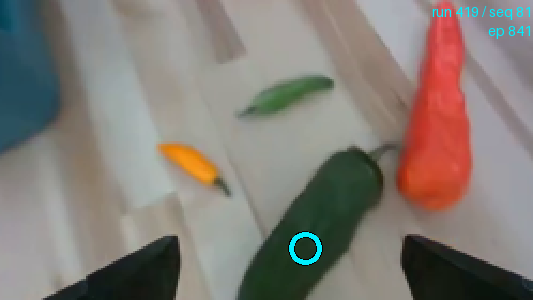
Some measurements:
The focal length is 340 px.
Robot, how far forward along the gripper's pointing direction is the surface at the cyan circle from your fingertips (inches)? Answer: Approx. 2.6 inches.
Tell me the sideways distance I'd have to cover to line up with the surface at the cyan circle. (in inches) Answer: Around 0.5 inches to the right.
